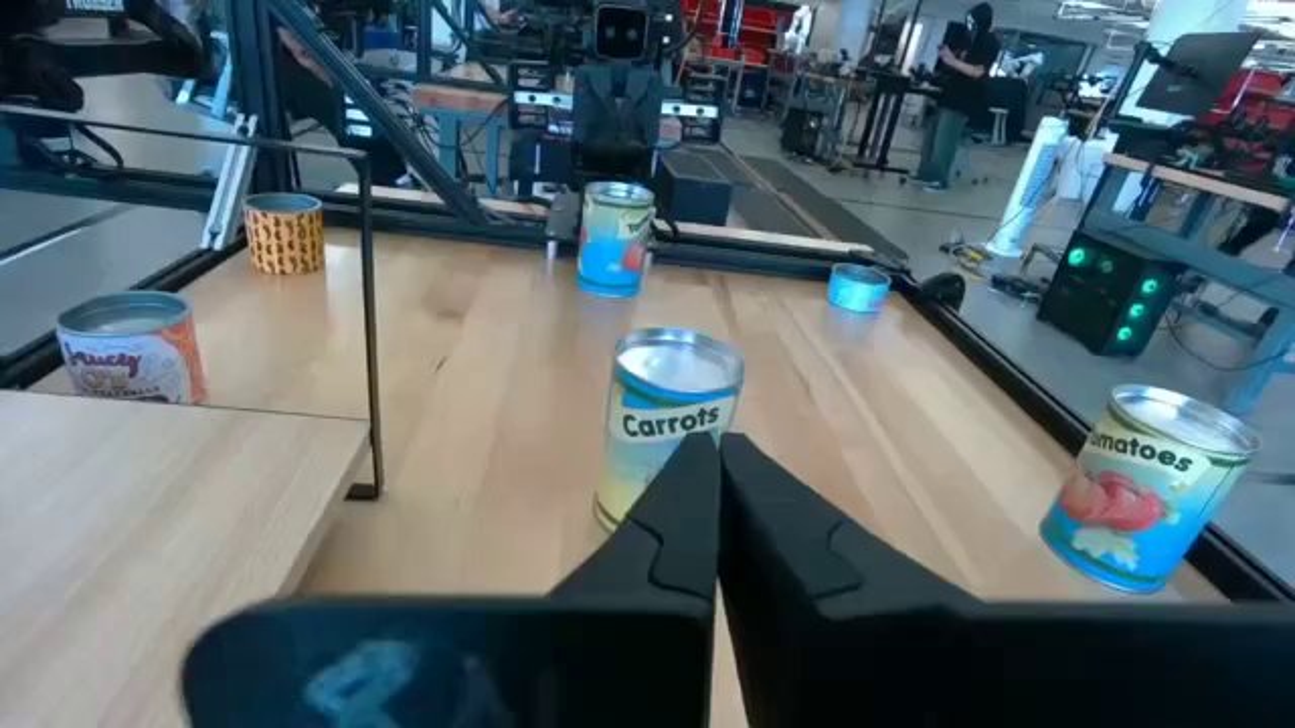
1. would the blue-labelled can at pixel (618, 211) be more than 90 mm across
No
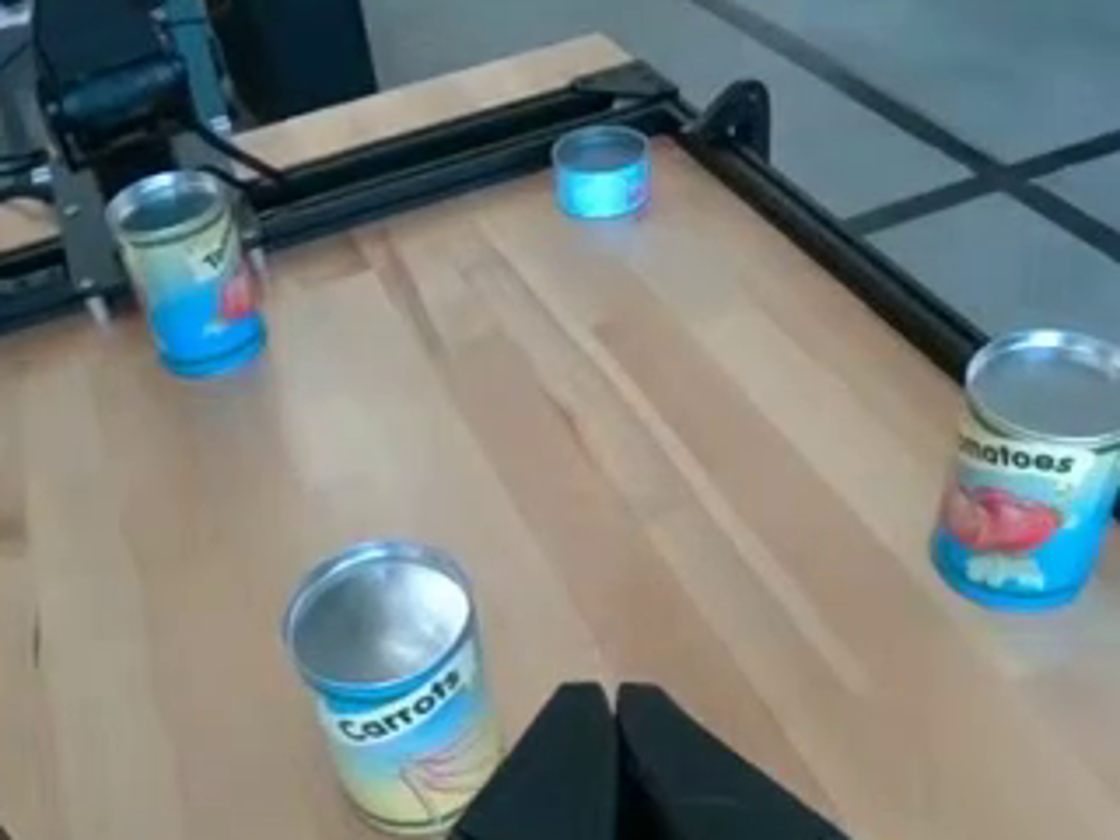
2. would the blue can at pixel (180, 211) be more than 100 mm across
No
